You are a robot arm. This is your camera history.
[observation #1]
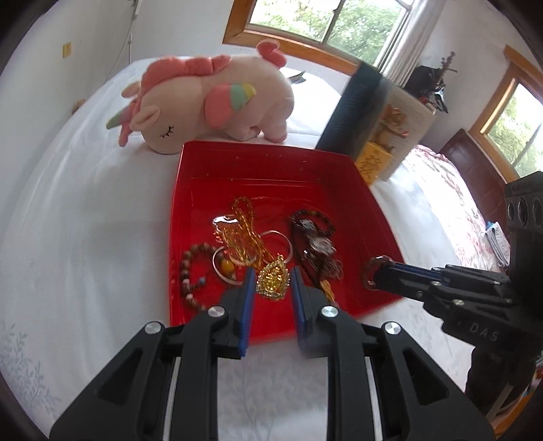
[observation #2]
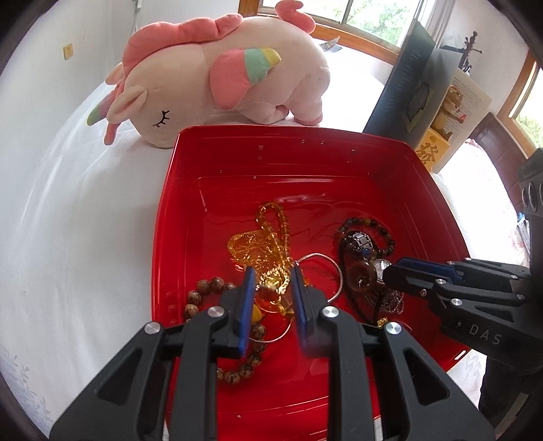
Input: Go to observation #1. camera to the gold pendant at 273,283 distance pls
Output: Somewhere near 125 millimetres.
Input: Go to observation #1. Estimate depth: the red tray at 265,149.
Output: Roughly 272 millimetres from the viewpoint.
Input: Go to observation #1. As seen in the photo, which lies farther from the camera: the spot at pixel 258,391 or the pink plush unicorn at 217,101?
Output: It's the pink plush unicorn at 217,101.
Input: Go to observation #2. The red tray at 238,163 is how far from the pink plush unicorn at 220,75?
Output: Straight line: 93 millimetres.
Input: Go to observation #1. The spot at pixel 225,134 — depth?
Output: The spot at pixel 225,134 sits about 358 millimetres away.
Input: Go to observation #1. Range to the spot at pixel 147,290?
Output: Approximately 185 millimetres.
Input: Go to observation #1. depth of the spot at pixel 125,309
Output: Somewhere near 165 millimetres.
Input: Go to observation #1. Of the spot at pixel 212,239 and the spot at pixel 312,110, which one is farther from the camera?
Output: The spot at pixel 312,110, I'd say.
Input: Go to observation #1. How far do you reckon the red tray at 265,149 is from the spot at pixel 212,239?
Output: 138 millimetres
